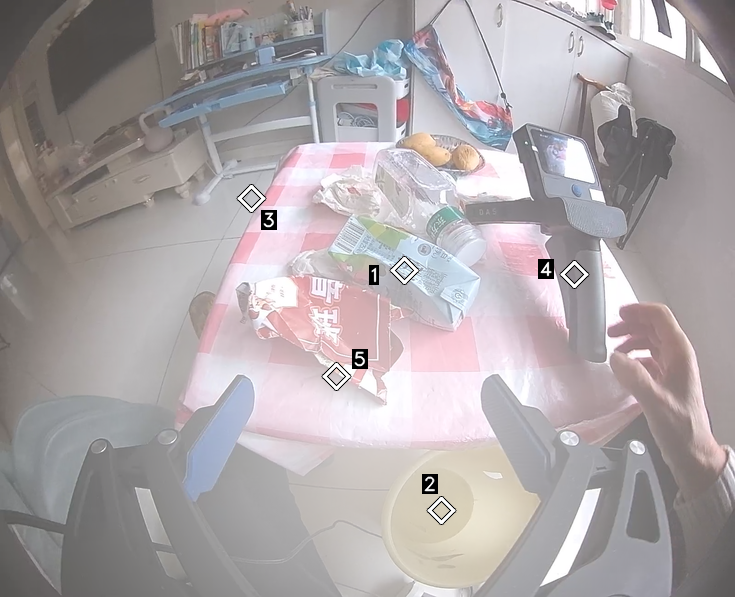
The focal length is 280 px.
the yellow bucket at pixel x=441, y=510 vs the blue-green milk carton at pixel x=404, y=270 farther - The yellow bucket
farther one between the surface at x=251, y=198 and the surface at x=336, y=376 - The surface at x=251, y=198
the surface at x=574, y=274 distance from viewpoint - 197 mm
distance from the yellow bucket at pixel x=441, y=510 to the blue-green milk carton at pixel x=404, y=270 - 482 mm
